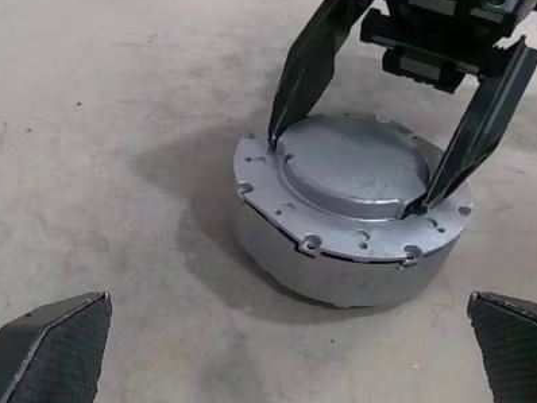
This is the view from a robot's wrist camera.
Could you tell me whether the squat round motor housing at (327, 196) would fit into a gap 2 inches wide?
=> no
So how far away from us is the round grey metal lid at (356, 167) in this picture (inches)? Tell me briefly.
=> I'd say 7.9 inches.
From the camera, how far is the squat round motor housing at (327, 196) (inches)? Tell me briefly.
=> I'd estimate 7.5 inches.
